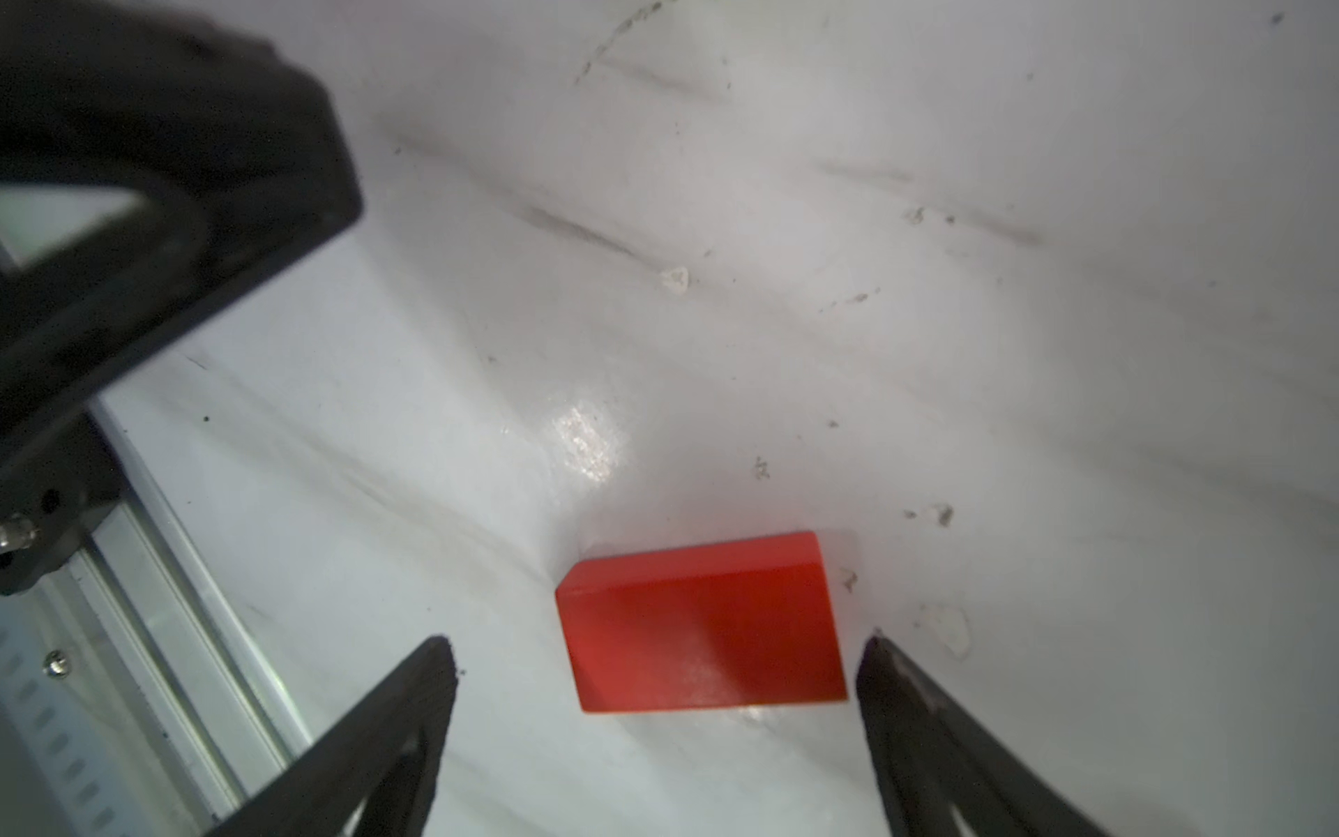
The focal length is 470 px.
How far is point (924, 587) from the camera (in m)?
0.10
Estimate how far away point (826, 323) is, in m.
0.10
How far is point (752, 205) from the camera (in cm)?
10.3
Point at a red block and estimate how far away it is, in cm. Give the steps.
Location: (699, 626)
Edge pixels: (568, 649), (832, 615)
Apparent size = sqrt((832 - 568)^2 + (649 - 615)^2) = 266 px
Physical size: about 5.9 cm
Distance from the camera = focal length * physical size / apparent size = 470 * 5.9 / 266 = 10.4 cm
